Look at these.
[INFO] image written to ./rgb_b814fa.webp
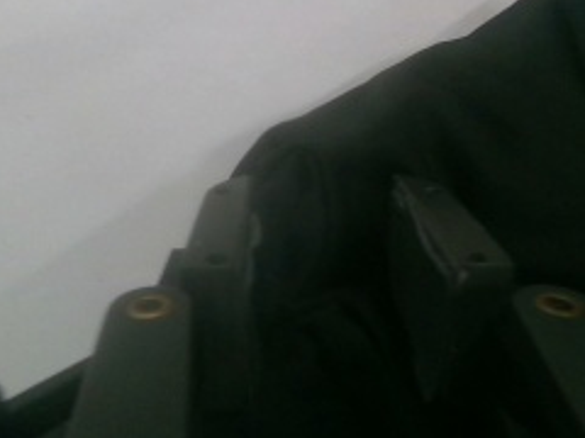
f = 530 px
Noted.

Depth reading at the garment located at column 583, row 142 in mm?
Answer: 147 millimetres.
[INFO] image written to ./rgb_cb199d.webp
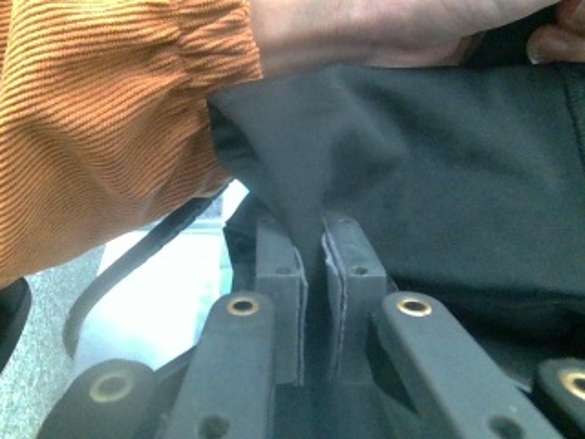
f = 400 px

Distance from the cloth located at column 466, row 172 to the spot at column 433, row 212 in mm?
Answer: 21 millimetres.
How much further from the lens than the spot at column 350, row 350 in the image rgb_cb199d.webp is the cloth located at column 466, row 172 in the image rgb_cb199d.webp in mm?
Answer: 79 millimetres.
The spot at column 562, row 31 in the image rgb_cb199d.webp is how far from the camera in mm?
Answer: 150 millimetres.
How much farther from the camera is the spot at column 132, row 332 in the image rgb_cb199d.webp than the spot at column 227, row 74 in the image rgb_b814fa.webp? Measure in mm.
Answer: 166 millimetres.
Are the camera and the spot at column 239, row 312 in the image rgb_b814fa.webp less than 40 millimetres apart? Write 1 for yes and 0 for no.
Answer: 0
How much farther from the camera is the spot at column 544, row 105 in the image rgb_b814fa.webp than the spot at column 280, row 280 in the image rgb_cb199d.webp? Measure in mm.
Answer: 69 millimetres.
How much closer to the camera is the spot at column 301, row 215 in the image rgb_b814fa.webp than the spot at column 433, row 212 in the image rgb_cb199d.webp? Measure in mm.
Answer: 58 millimetres.
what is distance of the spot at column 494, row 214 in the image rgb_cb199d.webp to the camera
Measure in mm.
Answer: 162 millimetres.
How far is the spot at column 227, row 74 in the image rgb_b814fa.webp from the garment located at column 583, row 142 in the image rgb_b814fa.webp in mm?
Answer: 99 millimetres.
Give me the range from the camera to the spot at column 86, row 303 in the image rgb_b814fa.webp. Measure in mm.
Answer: 101 millimetres.
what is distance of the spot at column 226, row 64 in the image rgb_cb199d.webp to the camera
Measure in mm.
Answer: 127 millimetres.
